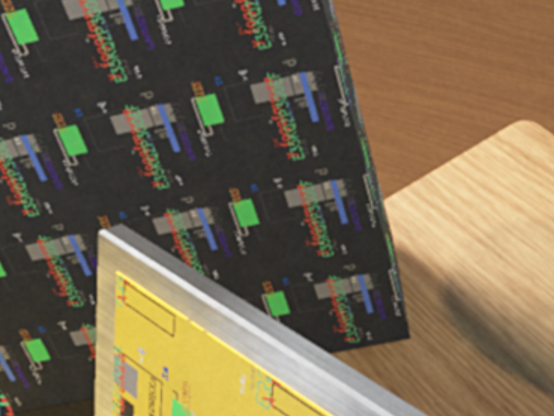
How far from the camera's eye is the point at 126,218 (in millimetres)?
498

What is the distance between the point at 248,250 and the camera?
513 millimetres

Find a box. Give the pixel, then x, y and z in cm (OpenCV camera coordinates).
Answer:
(65,11), at (-7.2, -6.7, 43.2)

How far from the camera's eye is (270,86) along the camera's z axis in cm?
45.8

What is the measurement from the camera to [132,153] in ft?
1.56

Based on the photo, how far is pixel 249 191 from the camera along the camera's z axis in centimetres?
49.2
